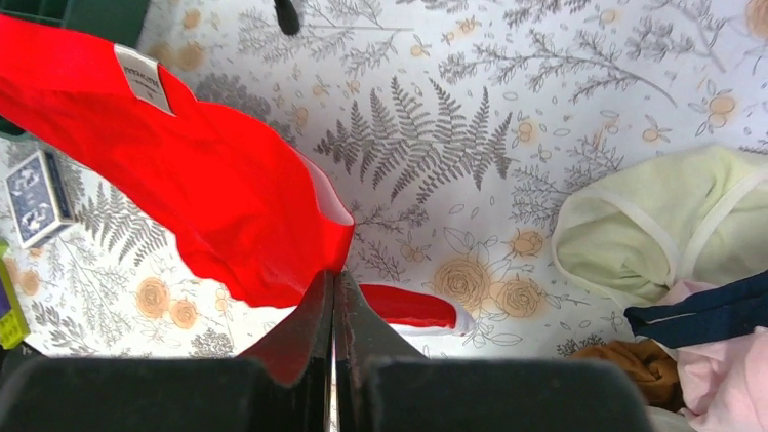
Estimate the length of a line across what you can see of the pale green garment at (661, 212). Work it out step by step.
Real span ≈ 7.8 cm
Edges: (648, 161), (679, 279)
Span in the image = √((679 − 648)² + (279 − 161)²) = 122 px
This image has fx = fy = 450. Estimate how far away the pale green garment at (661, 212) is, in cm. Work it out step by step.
Distance = focal length × real span / span in the image = 450 × 7.8 / 122 = 28.8 cm
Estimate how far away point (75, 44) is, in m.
0.24
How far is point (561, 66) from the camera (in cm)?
31.7
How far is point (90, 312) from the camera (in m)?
0.46
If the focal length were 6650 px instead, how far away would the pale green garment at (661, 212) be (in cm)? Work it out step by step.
Distance = focal length × real span / span in the image = 6650 × 7.8 / 122 = 425.2 cm
